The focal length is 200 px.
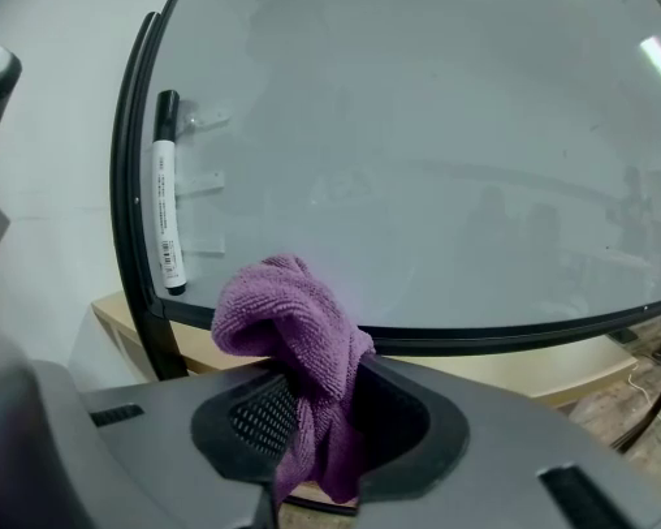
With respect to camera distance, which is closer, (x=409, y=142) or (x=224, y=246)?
(x=409, y=142)

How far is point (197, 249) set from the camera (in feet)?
0.396

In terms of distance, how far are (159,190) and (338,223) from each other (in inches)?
4.83

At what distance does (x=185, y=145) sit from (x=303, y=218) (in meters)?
0.099

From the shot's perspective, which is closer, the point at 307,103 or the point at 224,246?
the point at 307,103

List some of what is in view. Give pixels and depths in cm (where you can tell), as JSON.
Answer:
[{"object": "bottom rail", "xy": [522, 336]}, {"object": "cloth", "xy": [296, 323]}, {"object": "marker", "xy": [167, 209], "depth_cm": 11.0}]

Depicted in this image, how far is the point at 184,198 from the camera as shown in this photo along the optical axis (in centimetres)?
11.2

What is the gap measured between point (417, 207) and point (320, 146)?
0.196 ft

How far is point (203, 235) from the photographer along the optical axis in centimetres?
11.7

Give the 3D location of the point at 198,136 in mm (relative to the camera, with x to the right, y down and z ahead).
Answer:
(-85, -82, 99)

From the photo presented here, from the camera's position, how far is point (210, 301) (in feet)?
0.433

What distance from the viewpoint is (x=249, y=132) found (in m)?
0.094

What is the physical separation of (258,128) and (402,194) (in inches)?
3.43

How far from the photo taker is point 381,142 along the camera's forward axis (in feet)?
0.289

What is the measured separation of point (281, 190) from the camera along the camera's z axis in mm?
101

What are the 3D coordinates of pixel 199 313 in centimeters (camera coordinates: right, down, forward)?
(-10.1, 3.8, 13.4)

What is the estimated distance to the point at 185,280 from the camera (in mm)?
127
